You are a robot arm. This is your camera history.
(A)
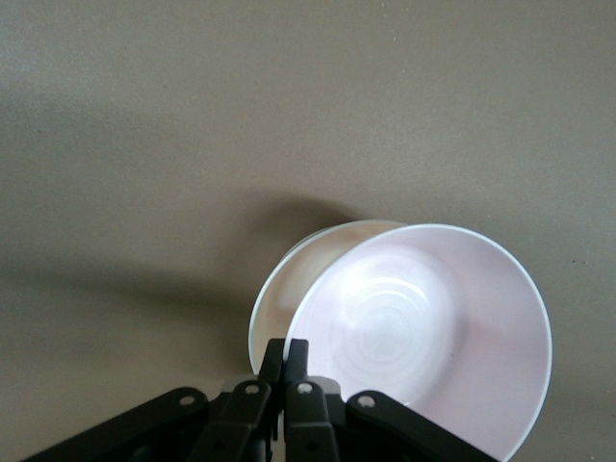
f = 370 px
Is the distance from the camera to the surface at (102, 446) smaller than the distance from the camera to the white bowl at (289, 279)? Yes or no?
yes
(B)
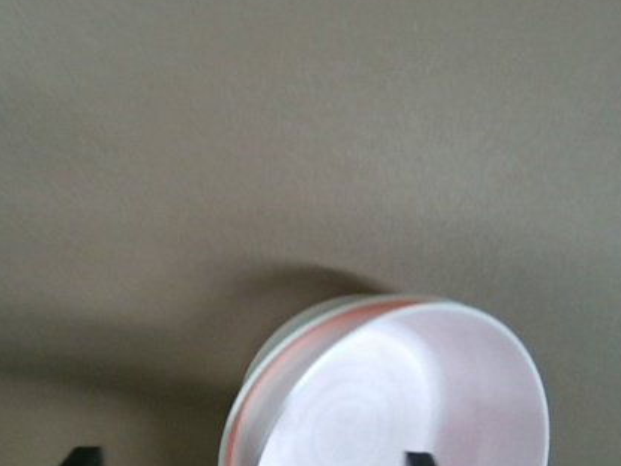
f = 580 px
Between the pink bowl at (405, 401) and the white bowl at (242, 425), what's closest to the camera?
The nearer one is the white bowl.
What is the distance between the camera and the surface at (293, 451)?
It's about 219 mm away.
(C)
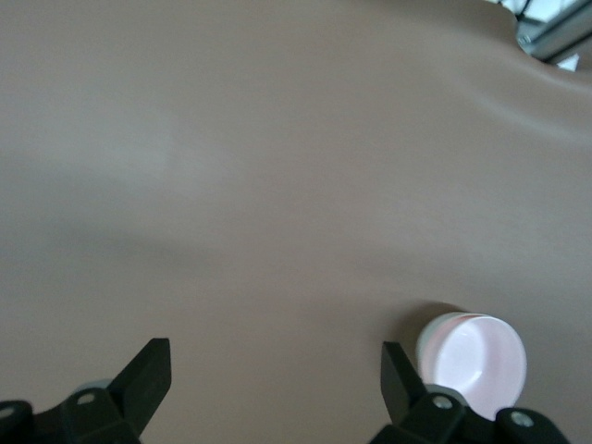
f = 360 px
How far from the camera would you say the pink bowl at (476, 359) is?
Approximately 438 mm.
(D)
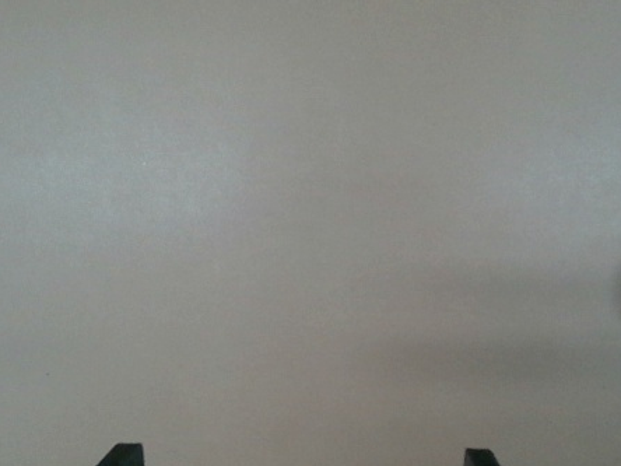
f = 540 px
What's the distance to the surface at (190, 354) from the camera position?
It's roughly 604 mm from the lens.
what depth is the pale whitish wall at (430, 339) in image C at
I'd estimate 417 mm.
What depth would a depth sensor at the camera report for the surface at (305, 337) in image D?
601 mm.
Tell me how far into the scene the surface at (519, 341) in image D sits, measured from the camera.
Maybe 596 mm.
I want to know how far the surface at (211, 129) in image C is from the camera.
Looks like 438 mm.
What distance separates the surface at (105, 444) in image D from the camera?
About 608 mm from the camera.
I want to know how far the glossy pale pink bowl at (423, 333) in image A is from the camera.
I'd say 217 mm.
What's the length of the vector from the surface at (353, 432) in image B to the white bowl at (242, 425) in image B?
Around 60 mm, point to point.
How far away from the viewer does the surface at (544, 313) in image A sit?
It's about 174 mm away.
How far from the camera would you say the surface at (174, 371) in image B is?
Approximately 219 mm.
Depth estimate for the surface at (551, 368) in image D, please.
Roughly 595 mm.
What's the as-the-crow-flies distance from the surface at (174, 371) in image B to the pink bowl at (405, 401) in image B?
Around 91 mm, point to point.
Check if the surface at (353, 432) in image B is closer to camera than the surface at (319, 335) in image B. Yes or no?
no
